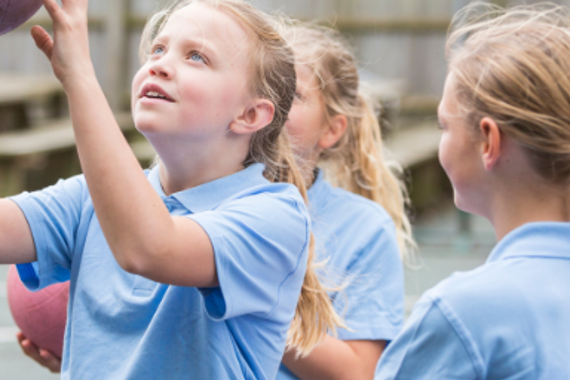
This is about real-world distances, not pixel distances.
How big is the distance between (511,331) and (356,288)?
717 millimetres

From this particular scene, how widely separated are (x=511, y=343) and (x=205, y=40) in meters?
0.69

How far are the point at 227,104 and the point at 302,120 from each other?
626mm

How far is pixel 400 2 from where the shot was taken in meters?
11.9

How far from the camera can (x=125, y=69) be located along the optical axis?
39.4 ft

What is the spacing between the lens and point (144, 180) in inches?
62.0

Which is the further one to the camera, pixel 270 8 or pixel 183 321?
pixel 270 8

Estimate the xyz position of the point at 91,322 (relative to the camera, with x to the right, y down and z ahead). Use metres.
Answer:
(-0.33, 0.22, 1.82)

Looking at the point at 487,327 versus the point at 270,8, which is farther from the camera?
the point at 270,8

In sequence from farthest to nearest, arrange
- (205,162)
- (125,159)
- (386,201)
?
(386,201) → (205,162) → (125,159)

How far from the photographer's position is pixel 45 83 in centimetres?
1114

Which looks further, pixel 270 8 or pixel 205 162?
pixel 270 8

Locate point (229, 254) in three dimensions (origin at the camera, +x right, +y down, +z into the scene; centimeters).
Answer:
(-8, 10, 164)

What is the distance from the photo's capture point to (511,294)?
1585 millimetres

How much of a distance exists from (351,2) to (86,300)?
10.5 m

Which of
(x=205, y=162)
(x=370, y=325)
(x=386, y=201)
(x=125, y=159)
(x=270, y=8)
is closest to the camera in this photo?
(x=125, y=159)

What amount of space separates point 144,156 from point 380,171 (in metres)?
6.83

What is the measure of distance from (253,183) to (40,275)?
1.35 feet

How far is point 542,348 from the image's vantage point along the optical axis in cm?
158

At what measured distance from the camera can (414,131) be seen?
1150 cm

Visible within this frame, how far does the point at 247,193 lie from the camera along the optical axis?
5.97 feet

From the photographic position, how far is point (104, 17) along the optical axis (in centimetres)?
1194

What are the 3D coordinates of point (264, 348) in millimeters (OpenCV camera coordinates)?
(-34, 265, 1836)
